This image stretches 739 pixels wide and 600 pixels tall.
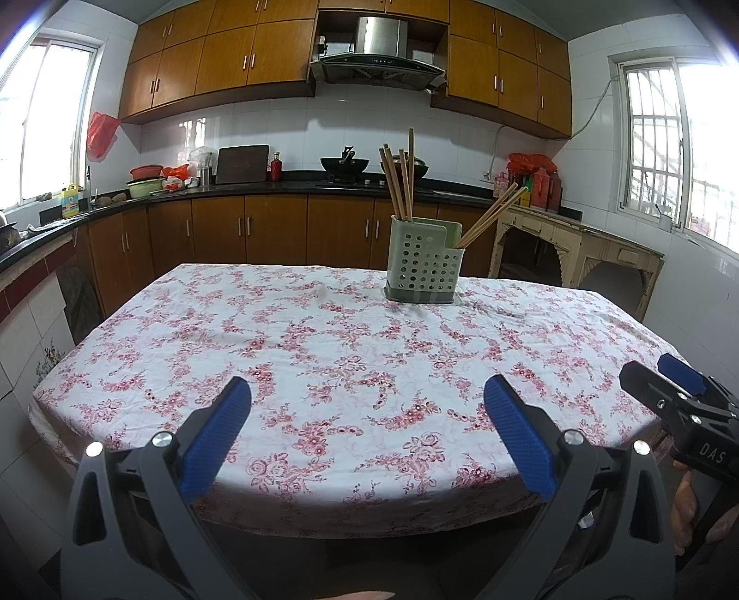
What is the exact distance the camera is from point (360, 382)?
305 mm

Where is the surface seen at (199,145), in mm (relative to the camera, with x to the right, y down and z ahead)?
(-1391, -1282, 1769)

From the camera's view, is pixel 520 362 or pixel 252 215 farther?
pixel 252 215

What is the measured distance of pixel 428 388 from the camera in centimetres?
30.4

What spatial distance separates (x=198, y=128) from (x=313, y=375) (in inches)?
96.89

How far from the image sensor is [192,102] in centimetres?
142.6

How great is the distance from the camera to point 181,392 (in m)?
0.25

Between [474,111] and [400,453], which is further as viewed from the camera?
[474,111]

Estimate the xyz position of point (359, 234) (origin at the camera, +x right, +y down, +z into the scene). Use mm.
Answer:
(-52, -392, 1638)

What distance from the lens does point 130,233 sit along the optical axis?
1.27m

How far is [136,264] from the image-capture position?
4.484 ft

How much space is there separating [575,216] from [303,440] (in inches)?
92.07

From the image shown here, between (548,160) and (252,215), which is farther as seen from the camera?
(548,160)

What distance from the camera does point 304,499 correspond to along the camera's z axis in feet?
0.58

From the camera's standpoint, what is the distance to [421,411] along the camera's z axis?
272 millimetres

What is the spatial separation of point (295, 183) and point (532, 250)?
5.543 ft

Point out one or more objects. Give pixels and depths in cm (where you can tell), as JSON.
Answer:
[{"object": "dark kitchen counter", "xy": [231, 187]}, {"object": "pale green perforated utensil holder", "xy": [423, 263], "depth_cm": 48.1}, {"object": "floral tablecloth", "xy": [324, 369], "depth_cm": 32.0}]

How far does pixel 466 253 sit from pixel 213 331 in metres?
1.64
